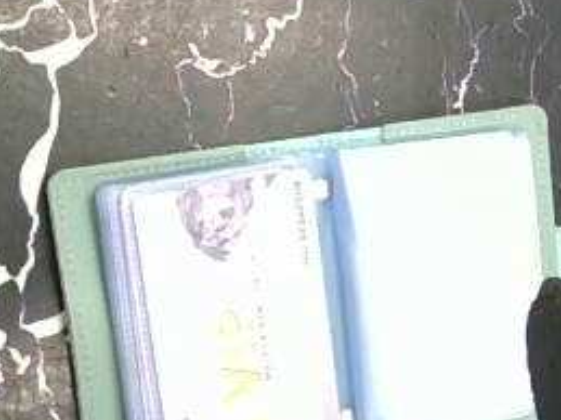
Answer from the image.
distance from the surface at (48,137) to the surface at (295,308)? [centimeters] Spell it out.
Answer: eight centimetres
Straight-line distance, the surface at (371,297) to the surface at (555,195)? [centimeters] Spell it out.
Answer: eight centimetres
does the surface at (44,364) sit further than 46 centimetres away from the lens
Answer yes or no.
Answer: no
I'd like to know which is nearer the camera: the surface at (555,195) or the surface at (48,137).
Answer: the surface at (48,137)
The surface at (399,33) is how far from the camera? [centimeters] Spell it out.
Answer: twenty-nine centimetres
Depth of the surface at (371,297) from the viewer? [centimeters] Spell it out.
Answer: twenty-eight centimetres
Would you say the surface at (295,308) lies more than 59 centimetres from where the camera is? Answer yes or no.
Answer: no
Where along the depth axis is the surface at (176,89), counting from the camera? [centimeters] Spell it out.
Answer: twenty-seven centimetres
